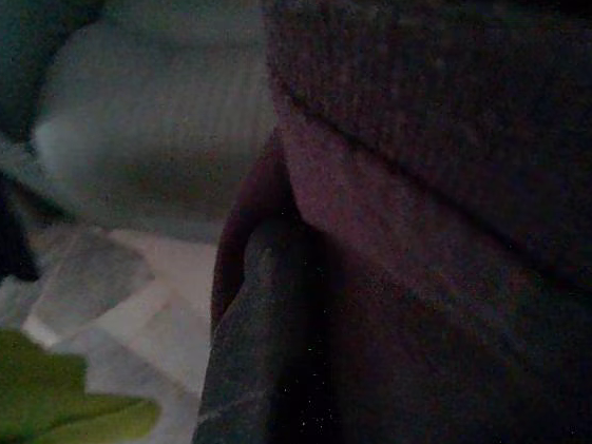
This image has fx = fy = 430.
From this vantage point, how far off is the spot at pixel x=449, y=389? 2.3 inches from the camera.
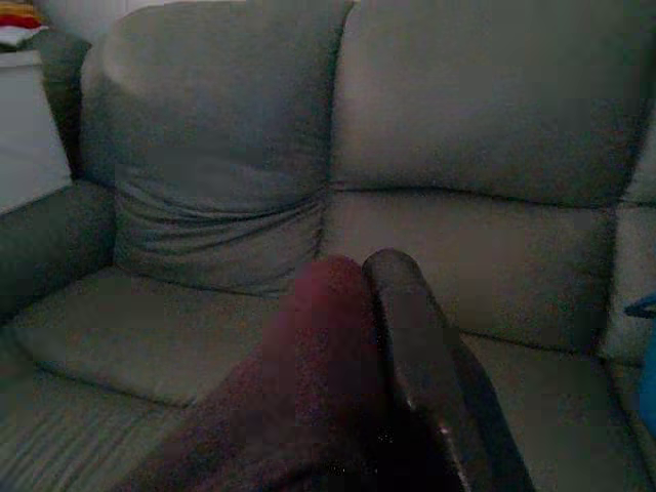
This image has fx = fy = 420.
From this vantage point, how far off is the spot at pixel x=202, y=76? 30.0 inches from the camera.
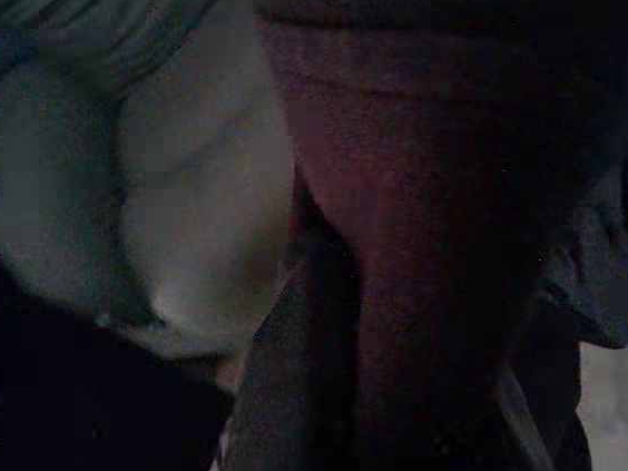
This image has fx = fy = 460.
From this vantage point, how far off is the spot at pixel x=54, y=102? 31.5 inches from the camera.
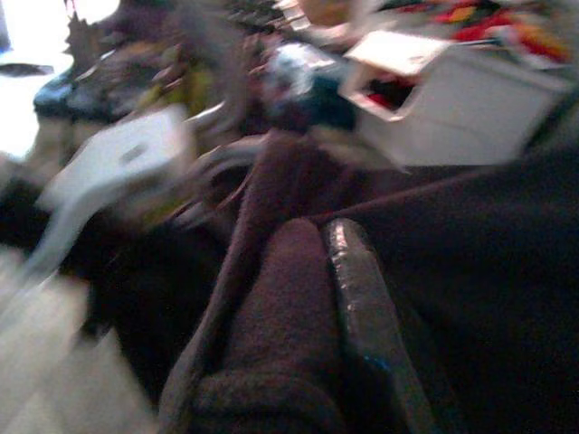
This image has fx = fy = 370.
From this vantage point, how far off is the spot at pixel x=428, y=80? 30.9 inches from the camera.
